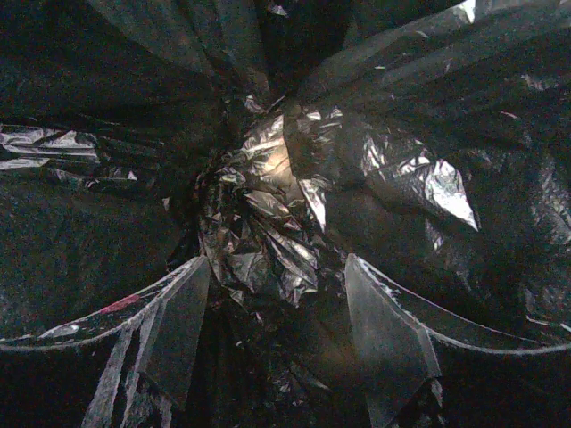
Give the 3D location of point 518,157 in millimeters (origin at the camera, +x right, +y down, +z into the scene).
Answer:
(64, -16, 95)

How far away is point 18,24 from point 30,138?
38mm

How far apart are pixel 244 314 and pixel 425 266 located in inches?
5.06

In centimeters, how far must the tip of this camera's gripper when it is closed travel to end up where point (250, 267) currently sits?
9.0

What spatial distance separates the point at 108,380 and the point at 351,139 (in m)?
0.12

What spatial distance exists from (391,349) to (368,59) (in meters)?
0.09

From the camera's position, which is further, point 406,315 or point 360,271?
point 360,271

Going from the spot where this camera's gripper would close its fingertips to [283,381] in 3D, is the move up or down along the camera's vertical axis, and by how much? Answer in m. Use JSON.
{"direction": "down", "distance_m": 0.070}

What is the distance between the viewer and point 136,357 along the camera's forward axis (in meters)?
0.08

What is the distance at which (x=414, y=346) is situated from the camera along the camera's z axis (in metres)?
0.07

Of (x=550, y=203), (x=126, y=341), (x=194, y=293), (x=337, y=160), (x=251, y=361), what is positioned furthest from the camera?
(x=251, y=361)

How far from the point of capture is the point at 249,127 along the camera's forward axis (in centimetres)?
22.8

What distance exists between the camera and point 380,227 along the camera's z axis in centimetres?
14.5

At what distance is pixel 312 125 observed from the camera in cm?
16.0

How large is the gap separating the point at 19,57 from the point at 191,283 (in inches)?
3.27

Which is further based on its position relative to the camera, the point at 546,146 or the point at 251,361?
the point at 251,361

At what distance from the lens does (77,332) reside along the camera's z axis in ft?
0.24

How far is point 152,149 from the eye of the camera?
0.497 ft

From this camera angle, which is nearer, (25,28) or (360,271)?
(25,28)

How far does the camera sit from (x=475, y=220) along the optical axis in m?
0.10

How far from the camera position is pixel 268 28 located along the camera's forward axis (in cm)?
13.4

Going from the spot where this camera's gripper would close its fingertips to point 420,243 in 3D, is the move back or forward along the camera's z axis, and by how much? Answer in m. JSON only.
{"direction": "back", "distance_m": 0.022}

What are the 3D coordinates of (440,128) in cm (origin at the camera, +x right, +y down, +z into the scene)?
(4.9, -2.8, 10.9)

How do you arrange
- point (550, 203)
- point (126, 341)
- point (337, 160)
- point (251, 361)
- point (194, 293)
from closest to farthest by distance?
point (126, 341) < point (550, 203) < point (194, 293) < point (337, 160) < point (251, 361)

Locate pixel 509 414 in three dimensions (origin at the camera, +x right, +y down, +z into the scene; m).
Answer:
(0.032, 0.028, 0.049)

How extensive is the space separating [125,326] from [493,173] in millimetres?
105

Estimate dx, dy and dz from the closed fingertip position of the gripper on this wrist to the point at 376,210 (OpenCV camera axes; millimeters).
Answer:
(42, -23, -4)
